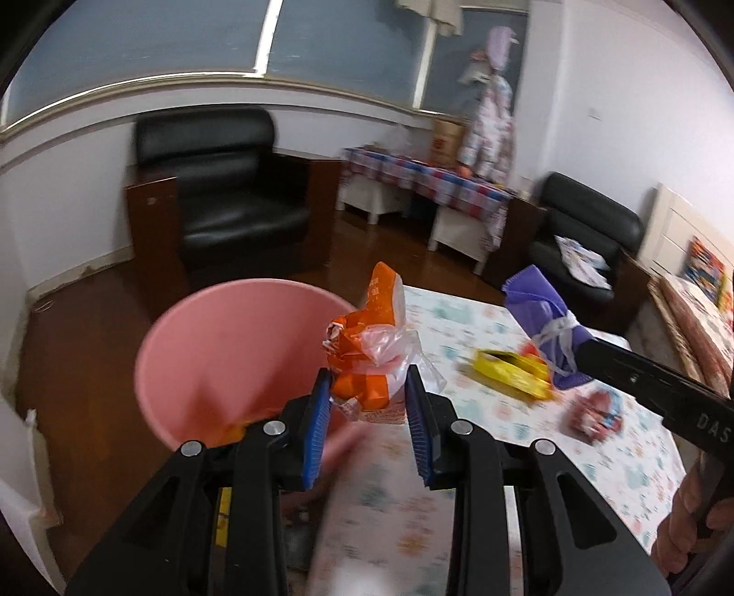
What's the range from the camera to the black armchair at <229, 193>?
approximately 114.9 centimeters
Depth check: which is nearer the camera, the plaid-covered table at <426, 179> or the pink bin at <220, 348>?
the pink bin
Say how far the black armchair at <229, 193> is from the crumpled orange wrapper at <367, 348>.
approximately 133.8 centimeters
